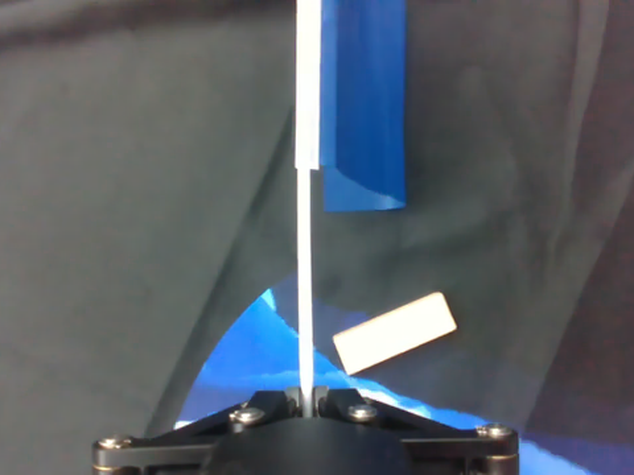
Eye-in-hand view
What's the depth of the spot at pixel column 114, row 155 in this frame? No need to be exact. About 15 inches.
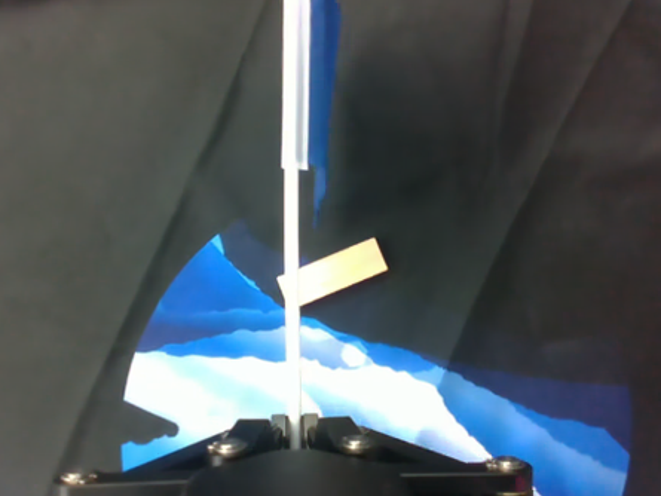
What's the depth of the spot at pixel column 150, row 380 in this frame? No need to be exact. About 18 inches.
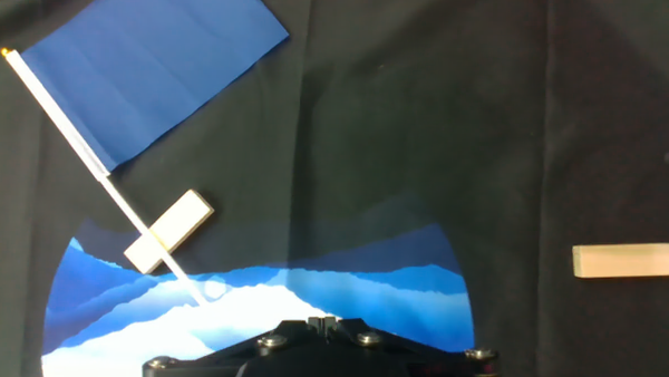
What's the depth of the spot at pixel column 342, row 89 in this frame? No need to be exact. About 17 inches.
